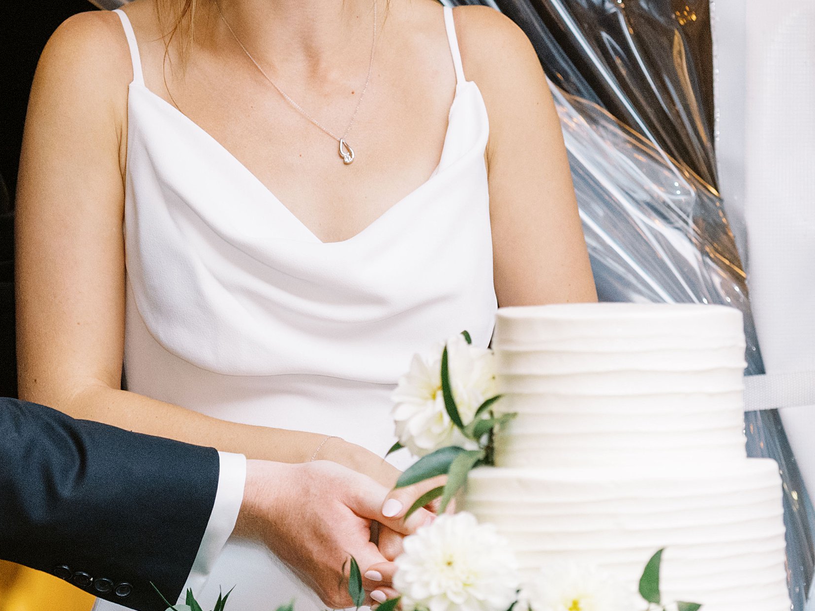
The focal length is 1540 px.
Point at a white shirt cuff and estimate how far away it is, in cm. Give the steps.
Position in the image: (218, 521)
Opposite edges: (179, 603), (240, 456)
Span in the image = sqrt((240 - 179)^2 + (603 - 456)^2) = 159 px
Physical span ≈ 10.3 cm
Distance from the camera = focal length * physical span / span in the image = 1540 * 10.3 / 159 = 99.8 cm
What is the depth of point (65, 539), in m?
0.976
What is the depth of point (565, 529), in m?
0.746
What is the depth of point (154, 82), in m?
1.291
